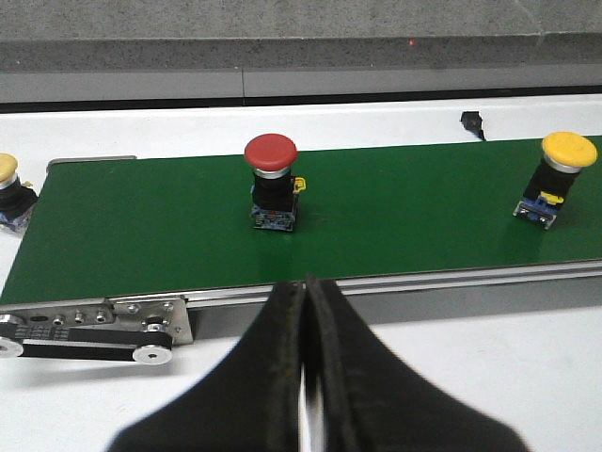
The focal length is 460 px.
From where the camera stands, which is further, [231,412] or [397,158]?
[397,158]

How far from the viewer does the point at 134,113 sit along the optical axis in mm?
588

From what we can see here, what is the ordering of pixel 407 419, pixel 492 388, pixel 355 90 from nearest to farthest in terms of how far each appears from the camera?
pixel 407 419, pixel 492 388, pixel 355 90

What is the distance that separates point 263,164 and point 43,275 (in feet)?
0.592

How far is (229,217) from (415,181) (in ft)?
0.555

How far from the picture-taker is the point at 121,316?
1.096 ft

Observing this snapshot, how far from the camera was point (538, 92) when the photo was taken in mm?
647

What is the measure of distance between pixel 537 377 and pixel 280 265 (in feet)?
0.730

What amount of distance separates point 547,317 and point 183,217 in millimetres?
325

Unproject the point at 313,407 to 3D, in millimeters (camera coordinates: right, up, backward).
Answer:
(3, -44, -101)

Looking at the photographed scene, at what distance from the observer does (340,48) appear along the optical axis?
0.556 meters

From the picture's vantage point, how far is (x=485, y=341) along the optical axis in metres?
0.389

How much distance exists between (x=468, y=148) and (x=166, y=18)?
383 mm

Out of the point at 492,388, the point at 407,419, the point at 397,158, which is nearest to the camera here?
the point at 407,419

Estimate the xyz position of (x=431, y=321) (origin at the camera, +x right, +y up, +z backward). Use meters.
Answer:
(0.112, -0.101, -0.401)

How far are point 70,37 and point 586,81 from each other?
665mm

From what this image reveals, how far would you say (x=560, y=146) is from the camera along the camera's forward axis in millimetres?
350

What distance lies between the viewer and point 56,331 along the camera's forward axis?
315 millimetres

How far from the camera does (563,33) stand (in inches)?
22.57

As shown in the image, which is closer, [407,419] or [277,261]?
[407,419]

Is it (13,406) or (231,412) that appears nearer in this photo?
(231,412)

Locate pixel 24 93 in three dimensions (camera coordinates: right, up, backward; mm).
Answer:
(-342, 138, -575)

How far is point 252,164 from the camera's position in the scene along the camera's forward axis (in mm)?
324
